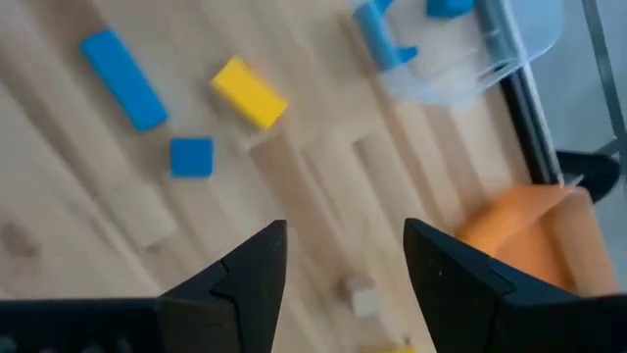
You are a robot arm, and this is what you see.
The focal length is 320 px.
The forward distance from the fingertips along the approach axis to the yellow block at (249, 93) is 184 mm.
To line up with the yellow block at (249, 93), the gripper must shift left.
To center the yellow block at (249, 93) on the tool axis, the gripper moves 71 mm to the left and 27 mm up.
